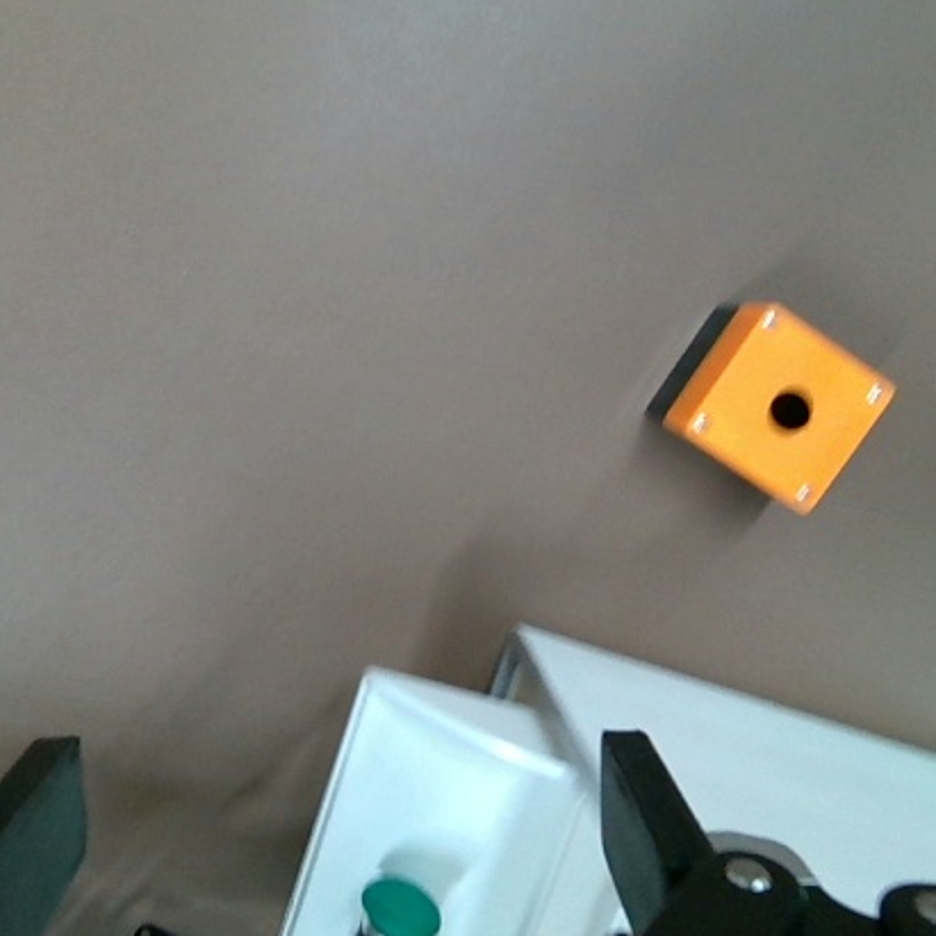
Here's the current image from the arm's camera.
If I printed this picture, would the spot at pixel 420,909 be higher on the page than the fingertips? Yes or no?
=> No.
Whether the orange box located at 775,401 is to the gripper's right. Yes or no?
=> Yes
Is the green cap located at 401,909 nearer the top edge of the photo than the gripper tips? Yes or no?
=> No.
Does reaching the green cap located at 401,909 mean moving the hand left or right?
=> Right, I think.
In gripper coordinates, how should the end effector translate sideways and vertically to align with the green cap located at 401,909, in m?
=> Shift 0.014 m right and 0.188 m down.
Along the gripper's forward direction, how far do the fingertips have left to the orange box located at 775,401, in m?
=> Still 0.269 m.
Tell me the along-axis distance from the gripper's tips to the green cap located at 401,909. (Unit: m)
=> Roughly 0.219 m ahead of the tips.
